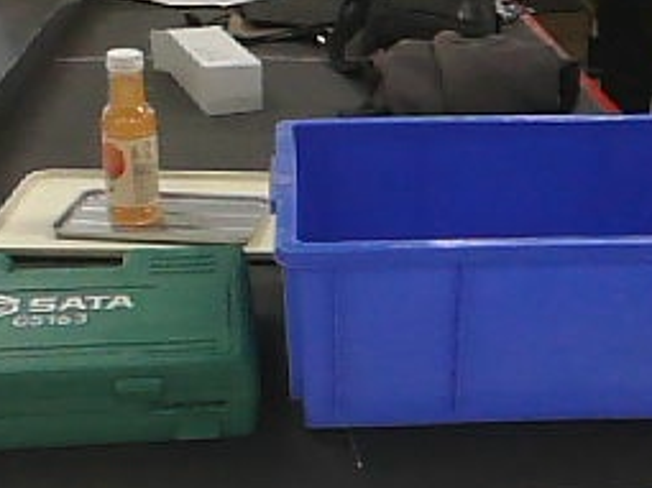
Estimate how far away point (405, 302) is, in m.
0.996
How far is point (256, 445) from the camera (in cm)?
103.9
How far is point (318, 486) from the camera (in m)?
1.020
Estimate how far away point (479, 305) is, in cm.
99.7
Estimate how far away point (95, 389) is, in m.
1.002
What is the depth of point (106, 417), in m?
1.011
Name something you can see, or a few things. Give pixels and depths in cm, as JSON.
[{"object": "beige plastic tray", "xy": [26, 215], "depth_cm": 148.9}, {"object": "dark grey cloth bundle", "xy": [458, 70], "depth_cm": 170.6}, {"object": "grey metal tray", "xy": [226, 218], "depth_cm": 148.9}, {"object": "orange juice bottle", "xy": [131, 146], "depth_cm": 141.0}, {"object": "white foam block", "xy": [216, 67], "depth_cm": 188.3}, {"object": "large blue plastic bin", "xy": [520, 269], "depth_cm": 97.2}]
